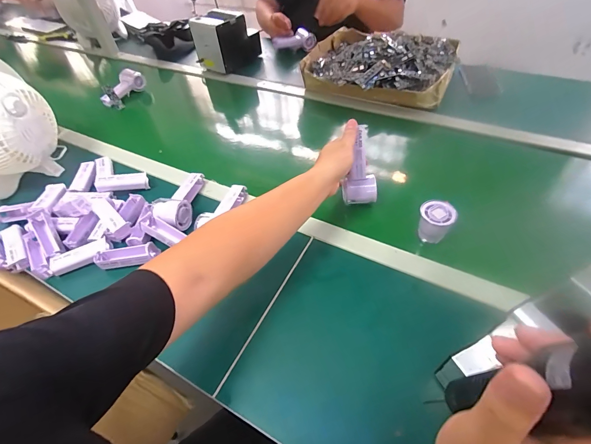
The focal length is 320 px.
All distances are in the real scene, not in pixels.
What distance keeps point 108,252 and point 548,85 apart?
1211mm

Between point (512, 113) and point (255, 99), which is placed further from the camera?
point (255, 99)

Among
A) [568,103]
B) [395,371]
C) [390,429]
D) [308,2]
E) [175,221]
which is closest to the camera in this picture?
[390,429]

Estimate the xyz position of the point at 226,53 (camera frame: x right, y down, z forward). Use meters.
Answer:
(-0.230, -0.560, 1.052)

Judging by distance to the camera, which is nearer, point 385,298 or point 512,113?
point 385,298

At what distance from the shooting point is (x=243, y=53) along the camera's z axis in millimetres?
1080

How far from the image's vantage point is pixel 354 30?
40.46 inches

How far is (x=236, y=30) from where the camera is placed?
1004mm

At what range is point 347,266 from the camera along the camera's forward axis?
1.762 feet

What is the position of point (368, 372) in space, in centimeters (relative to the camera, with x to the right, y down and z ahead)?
(10.2, 21.0, 44.2)

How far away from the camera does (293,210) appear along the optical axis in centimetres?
46.2

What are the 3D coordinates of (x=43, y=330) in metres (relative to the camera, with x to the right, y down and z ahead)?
(-0.207, 0.089, 0.260)

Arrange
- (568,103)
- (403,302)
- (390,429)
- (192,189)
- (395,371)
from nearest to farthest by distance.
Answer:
(390,429) < (395,371) < (403,302) < (192,189) < (568,103)

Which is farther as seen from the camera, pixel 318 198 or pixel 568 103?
pixel 568 103

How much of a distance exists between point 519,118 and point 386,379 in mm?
950

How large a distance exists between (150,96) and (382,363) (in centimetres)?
107.2

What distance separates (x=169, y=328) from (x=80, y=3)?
1447 millimetres

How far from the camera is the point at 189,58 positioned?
1.181m

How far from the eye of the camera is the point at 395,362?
1.431 ft

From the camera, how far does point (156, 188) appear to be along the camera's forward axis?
2.355ft

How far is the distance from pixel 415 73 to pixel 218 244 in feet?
2.313

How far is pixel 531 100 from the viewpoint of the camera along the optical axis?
942 mm

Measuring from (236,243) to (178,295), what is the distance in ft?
0.318
